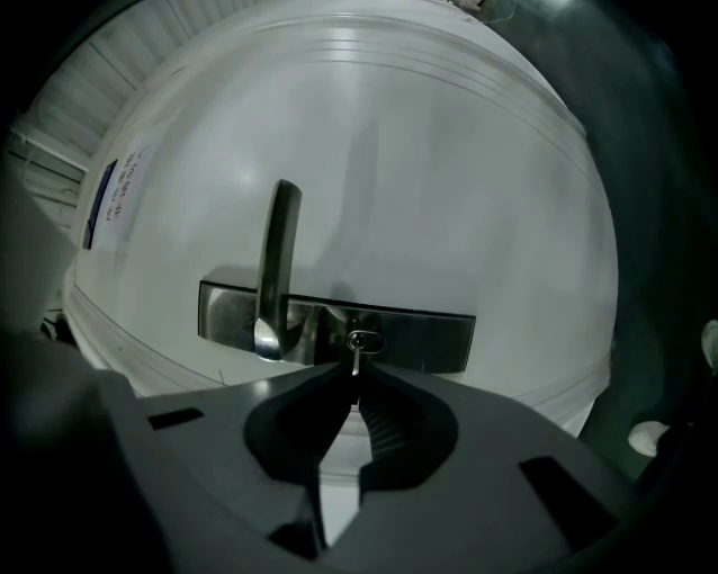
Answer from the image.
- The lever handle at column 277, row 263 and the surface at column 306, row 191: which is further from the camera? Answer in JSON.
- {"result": "surface at column 306, row 191"}
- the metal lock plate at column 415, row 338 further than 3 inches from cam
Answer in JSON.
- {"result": true}
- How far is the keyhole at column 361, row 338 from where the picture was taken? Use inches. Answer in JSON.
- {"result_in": 6.3}
